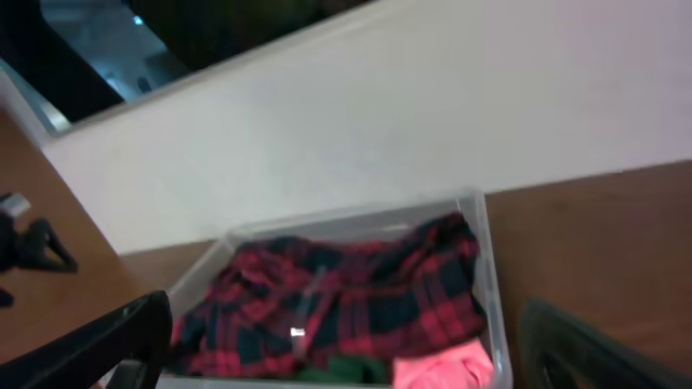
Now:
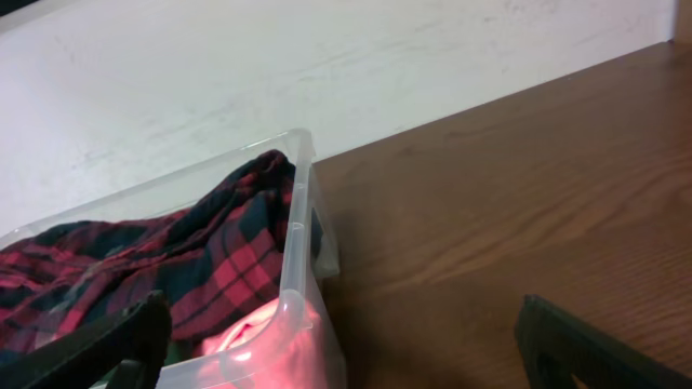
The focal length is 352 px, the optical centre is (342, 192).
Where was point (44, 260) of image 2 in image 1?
[272, 265]
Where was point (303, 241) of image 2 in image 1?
[500, 311]
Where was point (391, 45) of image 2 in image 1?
[559, 101]
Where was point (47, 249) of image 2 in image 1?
[274, 256]
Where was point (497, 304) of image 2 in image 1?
out of view
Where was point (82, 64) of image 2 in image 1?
[284, 99]
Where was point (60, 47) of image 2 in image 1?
[271, 85]
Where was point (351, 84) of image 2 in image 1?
[510, 133]
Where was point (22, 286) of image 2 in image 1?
[263, 283]
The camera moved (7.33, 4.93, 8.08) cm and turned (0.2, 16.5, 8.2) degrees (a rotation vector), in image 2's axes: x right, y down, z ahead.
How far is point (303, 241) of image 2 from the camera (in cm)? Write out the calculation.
Match in image 1: (500, 311)
Lens distortion: small
Without the rotation = (500, 311) rotated by (-0.2, -16.5, -8.2) degrees = (404, 287)
Disparity in x = 404 - 303 = 101 px
Pixels from centre = 404 - 342 = 62 px
Depth = (focal length * move right - pixels from centre * move ahead) / disparity = (352 * 7.33 - 62 * 8.08) / 101 = (2580.16 - 500.96) / 101 = 2079.2 / 101 = 20.6 cm
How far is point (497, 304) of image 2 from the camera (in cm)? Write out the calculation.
Match in image 1: out of view, so can't triangulate
Depth ≈ 27.6 cm
